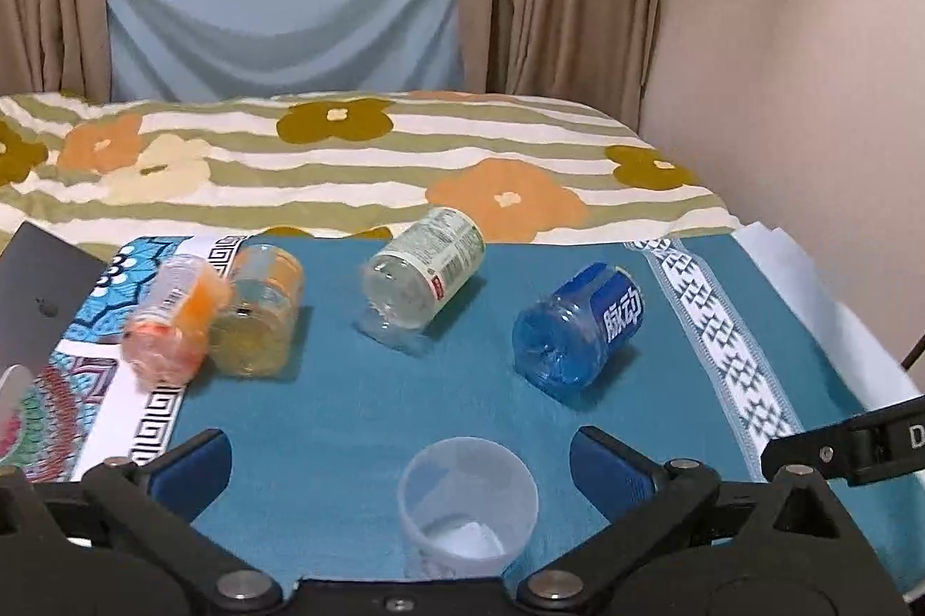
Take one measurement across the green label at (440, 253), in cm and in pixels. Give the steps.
True size ≈ 5.7 cm
Opposite edges: (414, 223), (466, 281)
Size in the image = √((466 − 414)² + (281 − 223)²) = 78 px
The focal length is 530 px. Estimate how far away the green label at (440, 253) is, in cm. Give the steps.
Depth = focal length × true size / size in the image = 530 × 5.7 / 78 = 38.7 cm
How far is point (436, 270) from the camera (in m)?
0.366
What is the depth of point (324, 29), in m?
1.430
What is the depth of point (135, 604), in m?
0.051
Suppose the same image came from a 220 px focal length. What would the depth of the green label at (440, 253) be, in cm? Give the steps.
Depth = focal length × true size / size in the image = 220 × 5.7 / 78 = 16.1 cm
